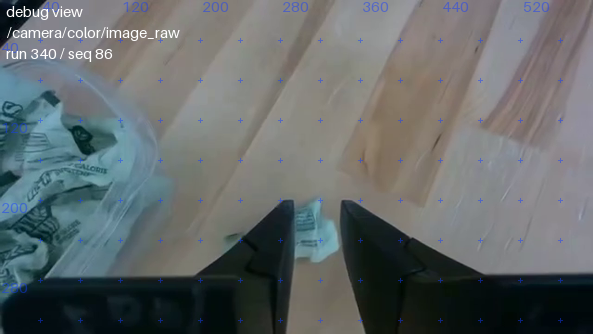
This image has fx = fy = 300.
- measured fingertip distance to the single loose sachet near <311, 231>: 16mm
